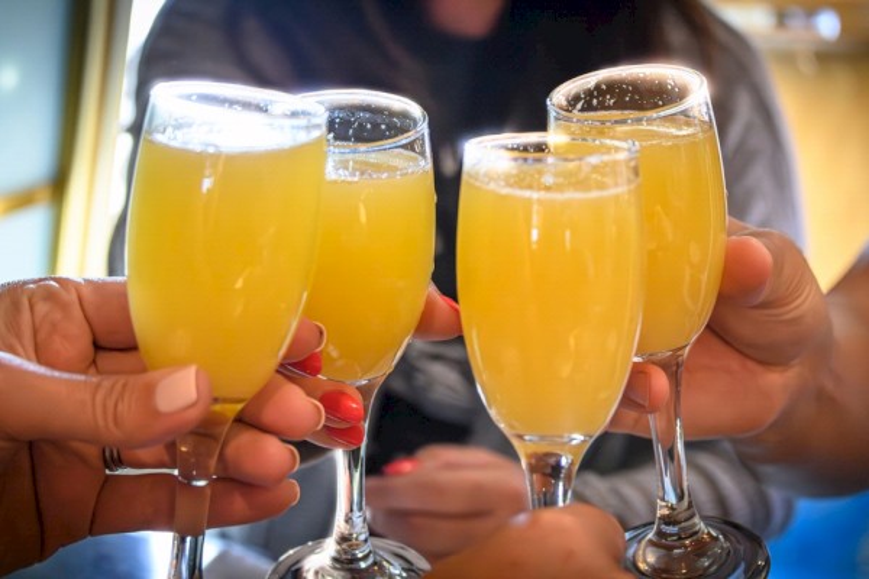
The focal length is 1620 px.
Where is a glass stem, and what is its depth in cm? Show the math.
Pixel: (354, 501)
Endpoints: (348, 568), (365, 384)
Size in pixels = sqrt((365 - 348)**2 + (568 - 384)**2) = 185 px
Physical size ~ 6.2 cm
Depth = focal length * physical size / size in pixels = 1620 * 6.2 / 185 = 54.3 cm
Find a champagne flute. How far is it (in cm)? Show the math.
Pixel: (549, 293)
Endpoints: (546, 133), (552, 504)
Size in pixels = sqrt((552 - 546)**2 + (504 - 133)**2) = 371 px
Physical size ~ 10.7 cm
Depth = focal length * physical size / size in pixels = 1620 * 10.7 / 371 = 46.7 cm
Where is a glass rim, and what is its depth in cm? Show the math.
Pixel: (245, 94)
Endpoints: (151, 87), (326, 113)
Size in pixels = sqrt((326 - 151)**2 + (113 - 87)**2) = 177 px
Physical size ~ 5.3 cm
Depth = focal length * physical size / size in pixels = 1620 * 5.3 / 177 = 48.5 cm
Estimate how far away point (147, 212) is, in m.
0.458
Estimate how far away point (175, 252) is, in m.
0.451
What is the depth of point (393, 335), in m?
0.529
